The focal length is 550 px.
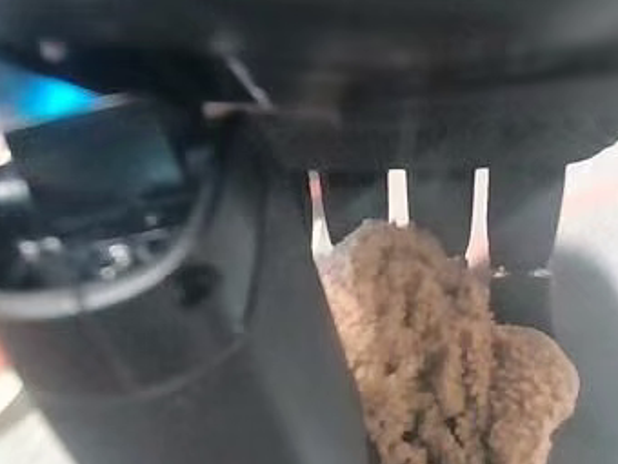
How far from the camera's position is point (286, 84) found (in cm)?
5.7

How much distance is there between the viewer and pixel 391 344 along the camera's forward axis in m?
0.091

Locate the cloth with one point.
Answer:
[444, 393]

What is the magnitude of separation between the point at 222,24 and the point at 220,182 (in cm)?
1.4

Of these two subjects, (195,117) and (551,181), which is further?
(551,181)

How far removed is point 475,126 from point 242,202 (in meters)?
0.027

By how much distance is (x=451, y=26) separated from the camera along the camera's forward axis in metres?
0.050

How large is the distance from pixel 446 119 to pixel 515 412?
0.054 m

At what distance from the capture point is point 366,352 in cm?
9.1

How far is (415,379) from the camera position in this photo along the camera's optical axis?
89 millimetres

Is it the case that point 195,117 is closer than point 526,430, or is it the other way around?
point 195,117

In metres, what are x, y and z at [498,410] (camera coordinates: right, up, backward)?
(0.033, -0.030, -0.088)

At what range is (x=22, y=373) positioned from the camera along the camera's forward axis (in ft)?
0.196

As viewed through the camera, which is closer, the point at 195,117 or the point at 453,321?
the point at 195,117

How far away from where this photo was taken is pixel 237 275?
2.20 inches

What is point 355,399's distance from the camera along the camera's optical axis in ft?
0.250

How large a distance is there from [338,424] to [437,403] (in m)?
0.025

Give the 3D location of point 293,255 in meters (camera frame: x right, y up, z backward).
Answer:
(-0.002, -0.003, -0.065)
